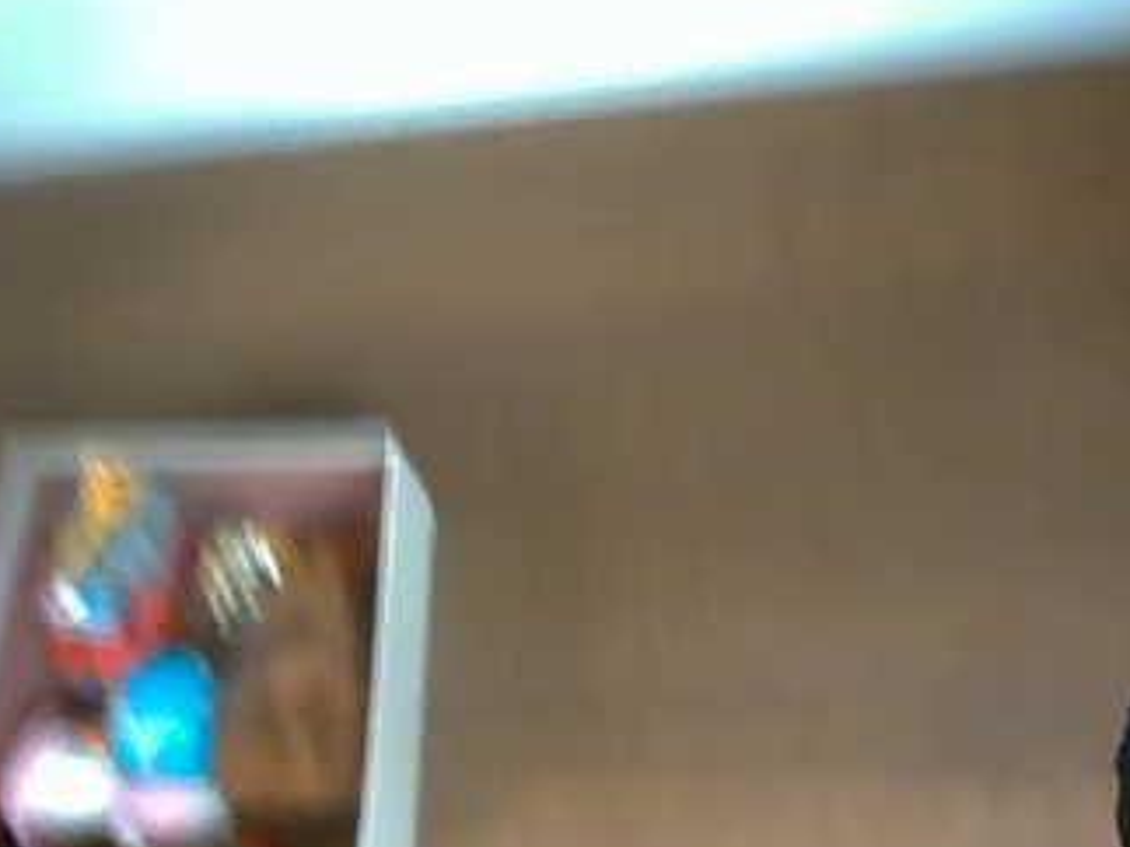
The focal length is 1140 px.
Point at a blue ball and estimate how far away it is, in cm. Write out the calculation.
Location: (166, 694)
Edge pixels: (162, 656), (162, 775)
Size in the image = 775 − 656 = 119 px
Physical size ≈ 5.2 cm
Depth = focal length × physical size ÷ size in the image = 1140 × 5.2 ÷ 119 = 49.8 cm
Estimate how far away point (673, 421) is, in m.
0.612
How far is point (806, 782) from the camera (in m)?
0.522
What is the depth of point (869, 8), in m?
0.688
